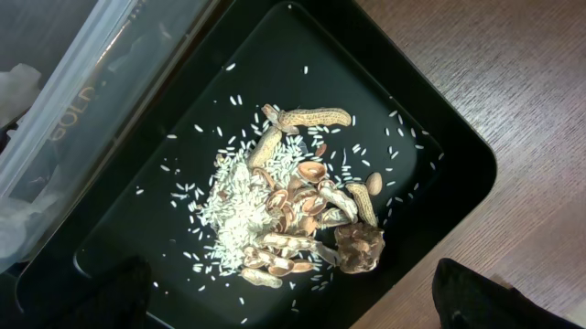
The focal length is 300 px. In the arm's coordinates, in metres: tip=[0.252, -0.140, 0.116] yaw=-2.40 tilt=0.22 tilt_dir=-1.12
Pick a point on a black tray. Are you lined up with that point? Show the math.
Black tray: at (271, 37)
Where the gripper would land: (280, 176)
Offset right in the image ≈ -0.006 m
Offset up in the image ≈ 0.094 m
Image right, in the arm's axes = (cos(yaw), sin(yaw)) = (cos(-2.40), sin(-2.40)) = (-0.737, -0.675)
Image up, in the arm's axes = (-sin(yaw), cos(yaw)) = (0.675, -0.737)
Move = offset right * image right + offset up * image up = -0.006 * (-0.737, -0.675) + 0.094 * (0.675, -0.737) = (0.068, -0.065) m
Goal = tip + move = (0.252, -0.140) + (0.068, -0.065) = (0.320, -0.205) m
Length of the move = sqrt(0.068^2 + (-0.065)^2) = 0.094 m
Lined up (within 0.02 m)? 0.094 >= 0.02, so no
